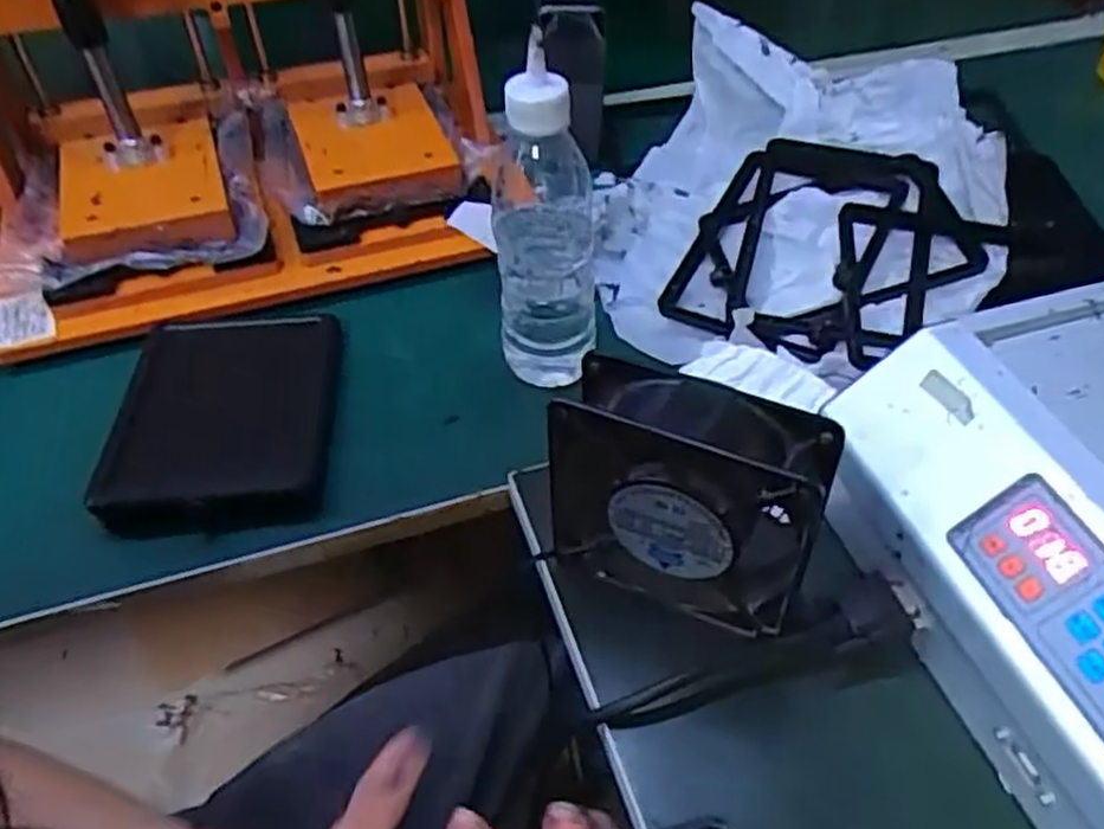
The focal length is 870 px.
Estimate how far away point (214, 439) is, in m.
0.513
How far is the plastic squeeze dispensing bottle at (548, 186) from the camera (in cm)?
50.2
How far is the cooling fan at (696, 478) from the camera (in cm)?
40.1
